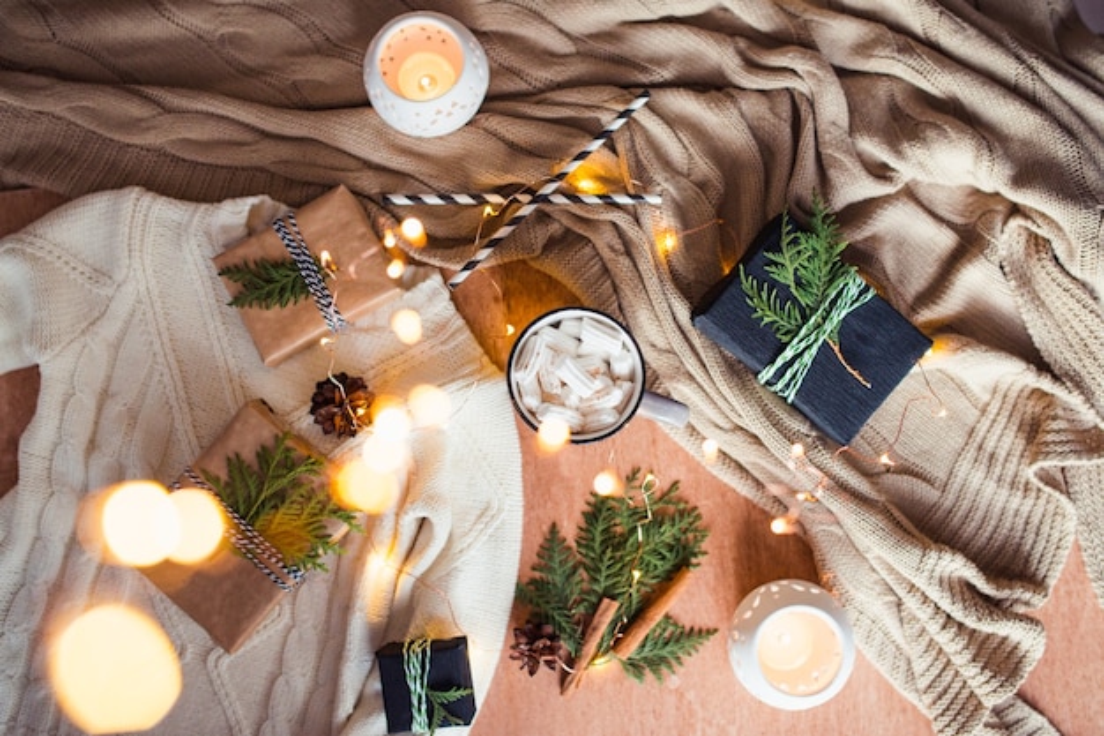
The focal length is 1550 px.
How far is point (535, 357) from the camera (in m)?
1.039
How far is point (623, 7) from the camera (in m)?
1.073
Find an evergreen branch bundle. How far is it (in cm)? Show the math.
Position in the image: (619, 574)
Opposite edges: (575, 664), (676, 482)
Span in the image = √((676 − 575)² + (664 − 482)²) = 208 px
True span ≈ 14.6 cm
Depth = focal length × true span ÷ span in the image = 1550 × 14.6 ÷ 208 = 108.8 cm
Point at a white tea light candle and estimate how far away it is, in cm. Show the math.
Position in the image: (790, 645)
Opposite edges: (760, 586), (822, 701)
Span in the image = √((822 − 760)² + (701 − 586)²) = 131 px
True span ≈ 8.8 cm
Depth = focal length × true span ÷ span in the image = 1550 × 8.8 ÷ 131 = 104.1 cm
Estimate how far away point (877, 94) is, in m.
1.072
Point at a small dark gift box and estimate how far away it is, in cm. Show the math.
Position in the image: (826, 375)
Opposite edges: (709, 290), (895, 387)
Span in the image = √((895 − 709)² + (387 − 290)²) = 210 px
True span ≈ 14.2 cm
Depth = focal length × true span ÷ span in the image = 1550 × 14.2 ÷ 210 = 104.8 cm
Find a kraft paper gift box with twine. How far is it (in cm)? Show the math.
Position in the image: (228, 569)
Opposite edges: (219, 645), (260, 401)
Span in the image = √((260 − 219)² + (645 − 401)²) = 247 px
True span ≈ 16.0 cm
Depth = focal length × true span ÷ span in the image = 1550 × 16.0 ÷ 247 = 100.4 cm
